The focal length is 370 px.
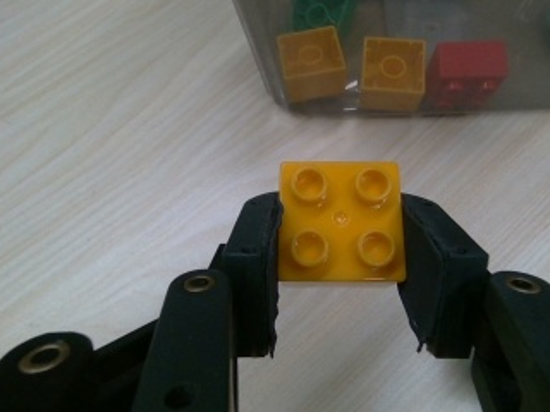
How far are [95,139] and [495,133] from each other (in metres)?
0.23

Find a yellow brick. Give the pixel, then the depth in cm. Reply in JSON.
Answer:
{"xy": [339, 222], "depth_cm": 9.5}

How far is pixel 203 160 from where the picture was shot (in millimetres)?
213

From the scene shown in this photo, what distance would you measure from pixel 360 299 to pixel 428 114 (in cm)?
10.8

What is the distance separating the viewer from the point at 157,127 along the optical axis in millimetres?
226

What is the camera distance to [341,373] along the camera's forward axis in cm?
16.2

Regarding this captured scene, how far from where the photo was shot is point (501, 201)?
17.9cm

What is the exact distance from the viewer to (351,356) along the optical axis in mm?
164

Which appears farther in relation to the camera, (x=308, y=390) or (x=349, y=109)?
(x=349, y=109)

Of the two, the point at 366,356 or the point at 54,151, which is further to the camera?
the point at 54,151

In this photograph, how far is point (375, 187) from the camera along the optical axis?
0.10 meters

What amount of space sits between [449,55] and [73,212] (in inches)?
8.05

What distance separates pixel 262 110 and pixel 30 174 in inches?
5.45

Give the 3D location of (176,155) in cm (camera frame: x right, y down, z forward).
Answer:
(-5.5, -2.9, 21.7)

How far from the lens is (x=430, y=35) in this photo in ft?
0.47

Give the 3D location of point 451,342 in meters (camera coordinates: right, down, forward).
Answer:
(0.035, 0.027, 0.071)

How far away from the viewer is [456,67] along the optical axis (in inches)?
6.29

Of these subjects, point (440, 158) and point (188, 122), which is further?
point (188, 122)
